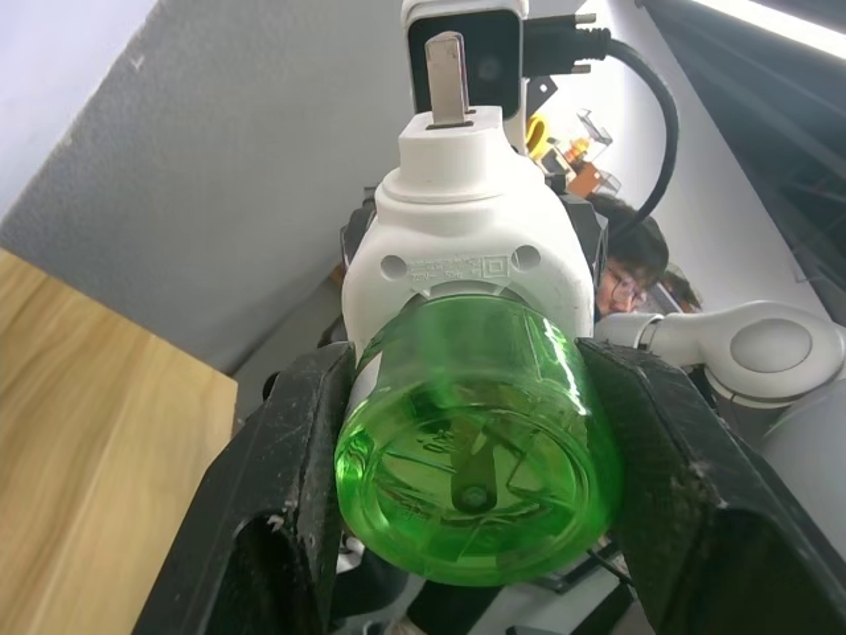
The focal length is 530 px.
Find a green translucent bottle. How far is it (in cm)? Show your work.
Location: (480, 470)
Edge pixels: (478, 295), (478, 585)
Size in pixels = 585 - 295 = 290 px
Physical size: about 4.6 cm
Depth = focal length * physical size / size in pixels = 530 * 4.6 / 290 = 8.4 cm
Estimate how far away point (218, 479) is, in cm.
6.3
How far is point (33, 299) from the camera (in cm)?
43.6
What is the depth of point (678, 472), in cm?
6.2
